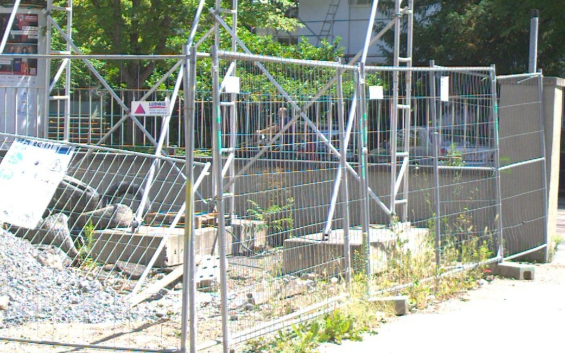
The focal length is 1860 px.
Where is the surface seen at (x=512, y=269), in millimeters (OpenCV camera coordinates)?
(2192, 886, 17861)

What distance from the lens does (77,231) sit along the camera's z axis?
59.4 feet

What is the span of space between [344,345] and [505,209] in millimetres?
7235

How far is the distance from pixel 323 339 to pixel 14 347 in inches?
82.9

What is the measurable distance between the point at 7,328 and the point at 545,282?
6.40 m

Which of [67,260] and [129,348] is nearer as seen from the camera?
[129,348]

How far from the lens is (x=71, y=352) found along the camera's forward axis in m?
12.0

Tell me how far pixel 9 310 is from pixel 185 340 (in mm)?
1489

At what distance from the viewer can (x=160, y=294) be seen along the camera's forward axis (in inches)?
630

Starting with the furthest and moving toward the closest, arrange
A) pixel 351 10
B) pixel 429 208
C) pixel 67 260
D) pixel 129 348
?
pixel 351 10
pixel 429 208
pixel 67 260
pixel 129 348

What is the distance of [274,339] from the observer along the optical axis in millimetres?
12186

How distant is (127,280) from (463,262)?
10.4ft

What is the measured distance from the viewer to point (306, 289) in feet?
51.9

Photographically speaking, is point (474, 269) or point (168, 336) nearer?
point (168, 336)

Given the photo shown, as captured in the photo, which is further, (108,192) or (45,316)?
(108,192)

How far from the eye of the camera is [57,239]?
18175 mm

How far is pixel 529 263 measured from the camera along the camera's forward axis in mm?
19456

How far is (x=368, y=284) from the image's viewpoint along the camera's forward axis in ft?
46.4

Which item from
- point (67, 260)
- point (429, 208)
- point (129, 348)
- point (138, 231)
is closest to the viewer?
point (129, 348)

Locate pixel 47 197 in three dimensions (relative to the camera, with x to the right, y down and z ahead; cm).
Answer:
(-233, 21, 1842)

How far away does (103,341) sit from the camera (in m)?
12.5

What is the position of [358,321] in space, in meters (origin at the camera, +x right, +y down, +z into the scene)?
(0.56, 1.06, 13.69)

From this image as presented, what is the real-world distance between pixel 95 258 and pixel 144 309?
127 inches
